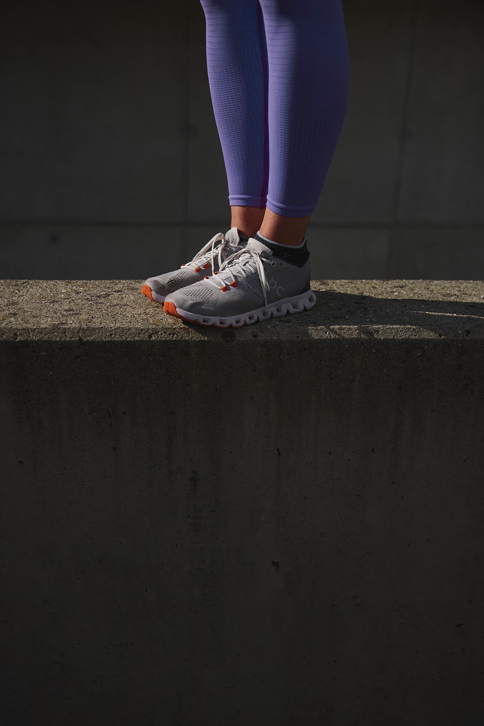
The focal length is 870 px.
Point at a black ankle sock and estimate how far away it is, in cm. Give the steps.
Pixel: (286, 250)
Edge pixels: (254, 238), (307, 257)
Size in pixels = sqrt((307 - 254)**2 + (257 - 238)**2) = 56 px
Actual size ~ 9.7 cm
Depth = focal length * actual size / size in pixels = 870 * 9.7 / 56 = 150.7 cm
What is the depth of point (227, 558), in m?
1.517
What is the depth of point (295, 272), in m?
1.503
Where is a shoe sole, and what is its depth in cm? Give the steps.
Pixel: (250, 316)
Edge pixels: (165, 311), (314, 304)
Size in pixels = sqrt((314 - 165)**2 + (311 - 304)**2) = 149 px
Actual size ~ 25.0 cm
Depth = focal length * actual size / size in pixels = 870 * 25.0 / 149 = 146.0 cm
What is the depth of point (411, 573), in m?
1.559
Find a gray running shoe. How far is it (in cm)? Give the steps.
Pixel: (245, 289)
Edge pixels: (163, 308), (310, 275)
Size in pixels = sqrt((310 - 163)**2 + (308 - 275)**2) = 151 px
Actual size ~ 25.0 cm
Depth = focal length * actual size / size in pixels = 870 * 25.0 / 151 = 144.0 cm
